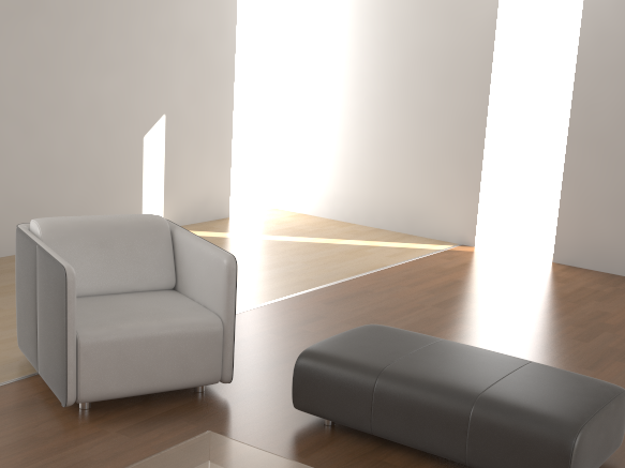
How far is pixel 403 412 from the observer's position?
148 inches

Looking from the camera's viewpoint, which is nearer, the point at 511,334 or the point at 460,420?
the point at 460,420

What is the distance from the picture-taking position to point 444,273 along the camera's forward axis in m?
6.97

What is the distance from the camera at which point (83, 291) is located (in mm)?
4540

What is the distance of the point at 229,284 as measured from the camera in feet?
14.0

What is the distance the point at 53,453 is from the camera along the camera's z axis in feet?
12.2

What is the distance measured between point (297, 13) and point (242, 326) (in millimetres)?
4136

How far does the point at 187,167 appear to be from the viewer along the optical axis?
804 centimetres

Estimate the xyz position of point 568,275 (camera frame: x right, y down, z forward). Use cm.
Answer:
(195, 32, 713)

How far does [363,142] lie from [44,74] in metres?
2.88

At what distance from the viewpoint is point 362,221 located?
8.59m

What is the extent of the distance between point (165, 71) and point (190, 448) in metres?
5.01

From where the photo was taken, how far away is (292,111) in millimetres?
8896

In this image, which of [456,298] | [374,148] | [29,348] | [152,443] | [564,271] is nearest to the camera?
[152,443]

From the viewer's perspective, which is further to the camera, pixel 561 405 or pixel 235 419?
pixel 235 419

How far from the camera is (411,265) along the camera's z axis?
7.18 m

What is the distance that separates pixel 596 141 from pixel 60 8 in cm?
403

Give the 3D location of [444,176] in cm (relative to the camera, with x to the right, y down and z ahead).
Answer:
(112, -49, 804)

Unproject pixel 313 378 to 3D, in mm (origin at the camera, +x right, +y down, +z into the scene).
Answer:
(5, 611, 4005)

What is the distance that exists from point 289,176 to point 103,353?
5116 mm

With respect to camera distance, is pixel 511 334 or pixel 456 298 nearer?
pixel 511 334

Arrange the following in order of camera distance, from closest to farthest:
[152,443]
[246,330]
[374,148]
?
1. [152,443]
2. [246,330]
3. [374,148]

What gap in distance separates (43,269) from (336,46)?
192 inches
